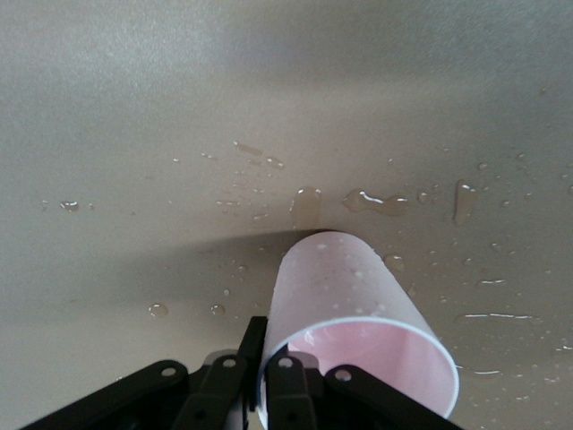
camera depth of the spot at (288, 328):
12.5 centimetres
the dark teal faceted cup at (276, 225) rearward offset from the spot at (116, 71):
No dark teal faceted cup in view
can see the pink cup:
Yes
distance between the spot at (483, 410) and the spot at (466, 131):
21.9 centimetres
depth of the scale at (431, 242):
No scale in view
